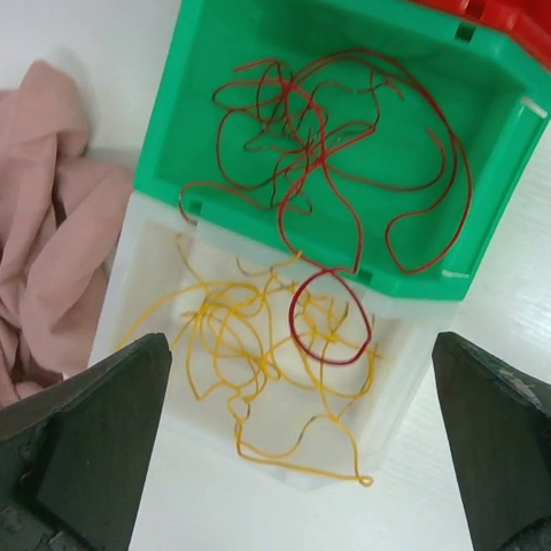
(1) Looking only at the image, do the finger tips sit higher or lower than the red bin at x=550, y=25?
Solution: lower
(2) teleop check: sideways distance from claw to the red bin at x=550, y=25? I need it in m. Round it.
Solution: right 0.11 m
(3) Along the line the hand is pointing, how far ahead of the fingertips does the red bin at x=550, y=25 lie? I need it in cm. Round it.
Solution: 15 cm
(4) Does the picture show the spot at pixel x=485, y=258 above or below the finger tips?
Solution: above
